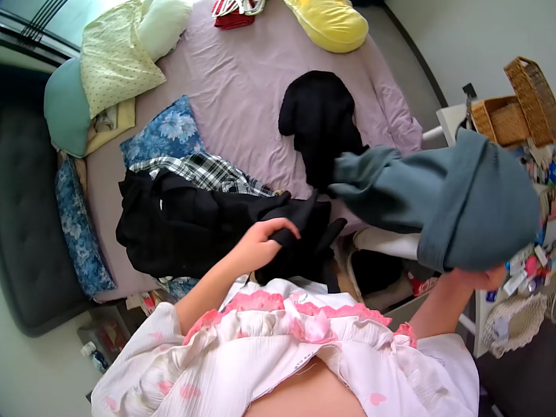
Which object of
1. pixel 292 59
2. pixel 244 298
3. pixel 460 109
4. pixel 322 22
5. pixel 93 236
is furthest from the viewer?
pixel 93 236

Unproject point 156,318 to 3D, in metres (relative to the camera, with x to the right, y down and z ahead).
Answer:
(-0.174, 0.153, 0.273)

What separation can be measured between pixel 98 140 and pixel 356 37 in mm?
1284

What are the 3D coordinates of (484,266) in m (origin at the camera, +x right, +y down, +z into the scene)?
(0.218, 0.063, 0.170)

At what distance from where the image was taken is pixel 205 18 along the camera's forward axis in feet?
2.792

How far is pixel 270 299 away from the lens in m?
0.261

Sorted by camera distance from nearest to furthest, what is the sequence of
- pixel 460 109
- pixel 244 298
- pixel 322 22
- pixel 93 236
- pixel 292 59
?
pixel 244 298 → pixel 460 109 → pixel 322 22 → pixel 292 59 → pixel 93 236

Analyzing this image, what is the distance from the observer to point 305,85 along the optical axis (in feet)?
2.655

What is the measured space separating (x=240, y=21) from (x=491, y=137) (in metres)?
1.092

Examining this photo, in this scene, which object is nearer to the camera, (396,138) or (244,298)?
(244,298)

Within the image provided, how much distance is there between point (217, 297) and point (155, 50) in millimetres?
1140

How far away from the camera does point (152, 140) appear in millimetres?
830

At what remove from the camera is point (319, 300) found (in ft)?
1.033

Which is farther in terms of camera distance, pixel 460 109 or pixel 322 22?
pixel 322 22

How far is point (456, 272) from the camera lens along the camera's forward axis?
0.236m

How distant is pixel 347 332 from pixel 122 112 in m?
1.215

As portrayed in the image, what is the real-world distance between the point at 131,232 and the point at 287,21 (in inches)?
42.76

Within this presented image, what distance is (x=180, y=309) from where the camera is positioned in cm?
33.7

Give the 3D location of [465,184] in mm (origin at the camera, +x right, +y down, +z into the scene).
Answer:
(203, -27, 195)

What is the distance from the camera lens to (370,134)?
0.853 metres

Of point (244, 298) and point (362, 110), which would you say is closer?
point (244, 298)

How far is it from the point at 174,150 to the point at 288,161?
445mm

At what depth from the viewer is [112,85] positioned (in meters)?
0.712
